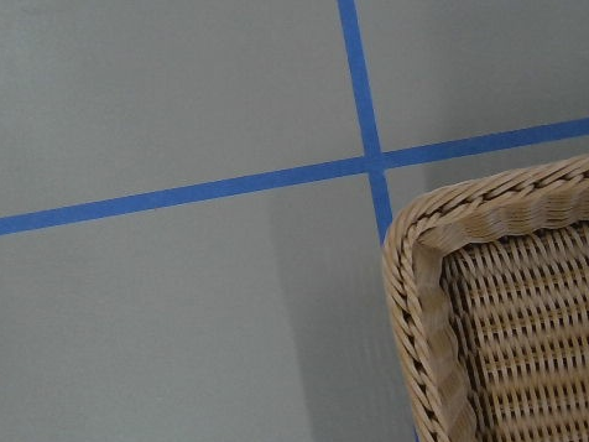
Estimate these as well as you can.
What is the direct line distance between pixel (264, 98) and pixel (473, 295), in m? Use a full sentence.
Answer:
Measured point to point, pixel (264, 98) and pixel (473, 295) are 0.168 metres apart.
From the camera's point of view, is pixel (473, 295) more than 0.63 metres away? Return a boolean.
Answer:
False
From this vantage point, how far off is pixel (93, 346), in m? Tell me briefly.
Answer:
The range from the camera to pixel (93, 346) is 0.353 metres.
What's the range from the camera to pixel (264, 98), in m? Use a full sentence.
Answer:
In this image, the depth of pixel (264, 98) is roughly 0.347 metres.
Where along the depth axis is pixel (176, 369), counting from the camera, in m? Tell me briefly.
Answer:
The range from the camera to pixel (176, 369) is 0.351 metres.
